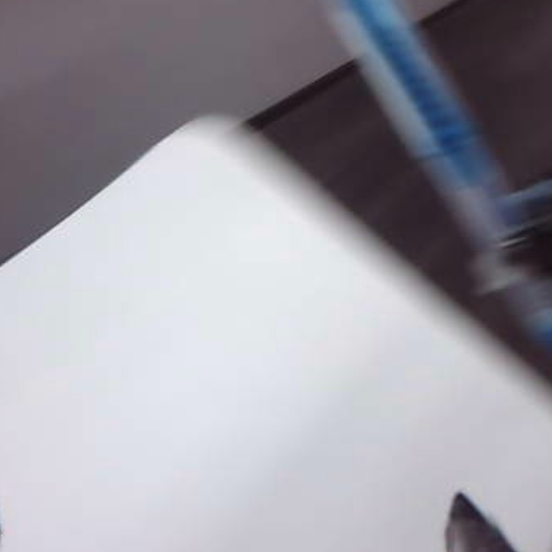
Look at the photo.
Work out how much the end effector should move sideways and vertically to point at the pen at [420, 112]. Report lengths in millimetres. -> right by 38 millimetres, up by 21 millimetres
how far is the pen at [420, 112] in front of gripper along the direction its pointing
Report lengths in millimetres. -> around 94 millimetres
